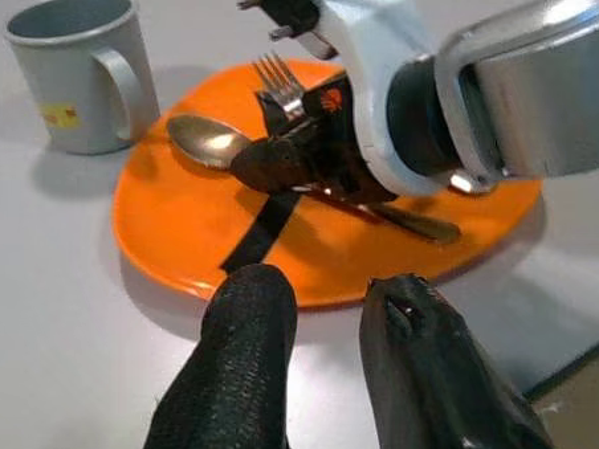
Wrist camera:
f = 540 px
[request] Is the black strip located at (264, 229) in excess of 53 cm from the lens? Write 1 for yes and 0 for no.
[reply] 0
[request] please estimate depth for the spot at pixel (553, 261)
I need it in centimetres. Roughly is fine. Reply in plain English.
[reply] Along the camera's viewing axis, the spot at pixel (553, 261) is 26 cm out.
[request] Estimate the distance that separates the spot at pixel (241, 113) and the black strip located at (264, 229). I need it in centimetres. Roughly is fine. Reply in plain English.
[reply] The spot at pixel (241, 113) and the black strip located at (264, 229) sit about 11 cm from each other.
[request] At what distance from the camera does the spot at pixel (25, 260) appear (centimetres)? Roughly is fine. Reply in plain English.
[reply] From where the picture was taken, the spot at pixel (25, 260) is about 27 cm away.
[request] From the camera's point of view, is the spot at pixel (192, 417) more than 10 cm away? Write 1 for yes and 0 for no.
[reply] 0
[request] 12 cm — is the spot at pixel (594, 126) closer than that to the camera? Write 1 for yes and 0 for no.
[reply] 0
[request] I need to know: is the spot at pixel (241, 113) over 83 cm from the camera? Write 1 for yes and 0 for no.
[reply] 0
